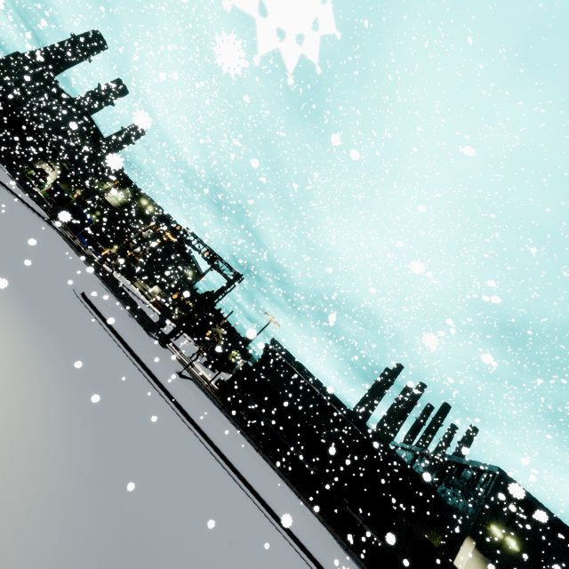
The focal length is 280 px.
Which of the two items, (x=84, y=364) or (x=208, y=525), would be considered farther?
(x=84, y=364)

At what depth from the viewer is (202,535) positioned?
21.3 feet

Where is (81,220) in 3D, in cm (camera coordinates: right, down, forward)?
(-2832, -898, 3966)

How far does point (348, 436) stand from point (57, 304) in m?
41.8

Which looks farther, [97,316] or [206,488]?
[97,316]

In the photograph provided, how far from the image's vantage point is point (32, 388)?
5656mm

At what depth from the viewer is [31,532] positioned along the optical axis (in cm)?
345

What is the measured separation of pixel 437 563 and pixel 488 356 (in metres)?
14.9

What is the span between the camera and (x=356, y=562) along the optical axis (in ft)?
62.3

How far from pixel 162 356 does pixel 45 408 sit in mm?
14607

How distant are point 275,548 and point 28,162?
59825 mm

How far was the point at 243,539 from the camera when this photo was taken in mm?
8062

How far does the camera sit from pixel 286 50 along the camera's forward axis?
30 cm

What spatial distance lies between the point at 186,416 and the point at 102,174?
6328 cm

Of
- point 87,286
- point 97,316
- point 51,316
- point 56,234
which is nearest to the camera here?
point 51,316

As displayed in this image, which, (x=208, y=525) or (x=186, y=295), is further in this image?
(x=208, y=525)

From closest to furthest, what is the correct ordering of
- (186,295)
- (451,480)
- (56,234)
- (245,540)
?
(186,295), (245,540), (56,234), (451,480)

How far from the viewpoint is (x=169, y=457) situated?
8.35 metres

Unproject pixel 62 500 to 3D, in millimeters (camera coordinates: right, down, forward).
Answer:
(-3256, 3178, 4176)

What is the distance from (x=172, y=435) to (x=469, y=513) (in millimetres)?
38659

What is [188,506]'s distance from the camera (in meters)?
7.01

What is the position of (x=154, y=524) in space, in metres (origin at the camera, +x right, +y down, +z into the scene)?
(-2.48, 4.58, 5.42)

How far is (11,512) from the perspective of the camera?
11.3 feet
